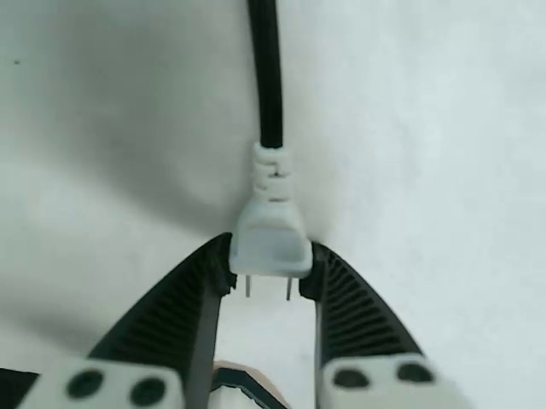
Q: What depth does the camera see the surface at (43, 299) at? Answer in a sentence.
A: It's 6.5 inches away.
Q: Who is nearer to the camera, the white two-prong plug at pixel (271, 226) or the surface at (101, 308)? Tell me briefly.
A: The white two-prong plug at pixel (271, 226), I think.
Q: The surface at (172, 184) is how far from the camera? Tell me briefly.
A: Maybe 4.3 inches.
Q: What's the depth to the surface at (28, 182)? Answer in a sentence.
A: The camera is 4.6 inches from the surface at (28, 182).
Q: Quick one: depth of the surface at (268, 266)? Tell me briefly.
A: Somewhere near 4.5 inches.
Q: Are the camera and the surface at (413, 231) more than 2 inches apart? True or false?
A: true
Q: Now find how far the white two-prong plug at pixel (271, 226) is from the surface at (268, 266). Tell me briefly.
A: 0.5 inches or so.
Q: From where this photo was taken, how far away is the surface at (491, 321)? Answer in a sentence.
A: I'd say 5.3 inches.
